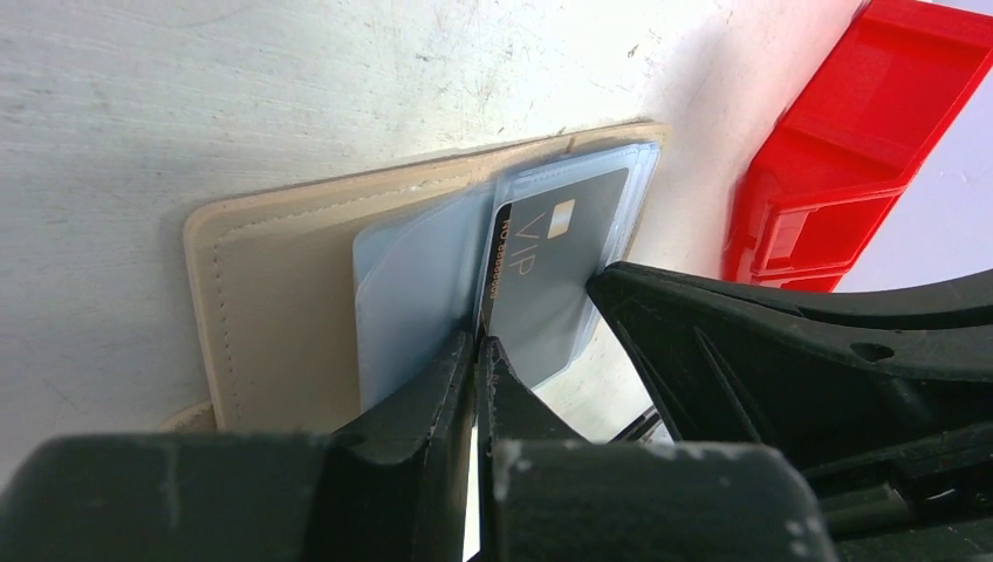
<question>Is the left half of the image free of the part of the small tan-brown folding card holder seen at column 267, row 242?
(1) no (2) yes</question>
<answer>1</answer>
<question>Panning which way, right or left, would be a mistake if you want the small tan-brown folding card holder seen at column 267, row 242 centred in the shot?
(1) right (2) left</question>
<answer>1</answer>
